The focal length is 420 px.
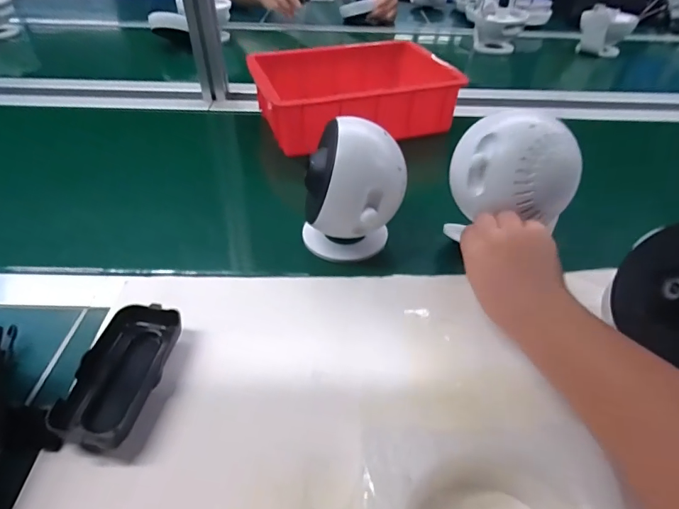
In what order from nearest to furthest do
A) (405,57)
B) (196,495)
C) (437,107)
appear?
(196,495)
(437,107)
(405,57)

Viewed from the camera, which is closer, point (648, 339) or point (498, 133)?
point (648, 339)

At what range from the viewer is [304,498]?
0.879 ft

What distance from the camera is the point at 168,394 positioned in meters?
0.319

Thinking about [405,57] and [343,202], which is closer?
[343,202]

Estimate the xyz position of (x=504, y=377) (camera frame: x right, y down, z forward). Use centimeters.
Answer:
(12.2, 9.1, 30.8)

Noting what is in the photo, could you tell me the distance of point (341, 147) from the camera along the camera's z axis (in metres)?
0.367

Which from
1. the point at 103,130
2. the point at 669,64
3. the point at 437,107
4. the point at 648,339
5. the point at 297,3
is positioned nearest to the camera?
the point at 648,339

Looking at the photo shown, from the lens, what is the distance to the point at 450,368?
0.329 m

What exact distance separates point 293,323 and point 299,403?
0.264ft

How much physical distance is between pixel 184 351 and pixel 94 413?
2.85 inches

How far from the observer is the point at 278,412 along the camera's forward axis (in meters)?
0.312

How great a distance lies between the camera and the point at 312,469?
28.0 centimetres

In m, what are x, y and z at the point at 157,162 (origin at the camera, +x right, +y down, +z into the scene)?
(-0.381, -0.193, 0.888)

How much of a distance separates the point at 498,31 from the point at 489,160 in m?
0.744

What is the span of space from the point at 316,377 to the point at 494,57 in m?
0.977

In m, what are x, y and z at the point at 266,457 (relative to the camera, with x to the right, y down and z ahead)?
(-0.050, 0.139, 0.288)

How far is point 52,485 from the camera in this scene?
0.879 feet

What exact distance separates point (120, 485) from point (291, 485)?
4.28 inches

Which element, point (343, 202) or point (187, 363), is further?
point (343, 202)

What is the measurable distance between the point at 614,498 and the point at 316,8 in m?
1.508

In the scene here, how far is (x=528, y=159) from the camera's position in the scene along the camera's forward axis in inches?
13.82

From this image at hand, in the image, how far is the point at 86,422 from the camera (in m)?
0.294
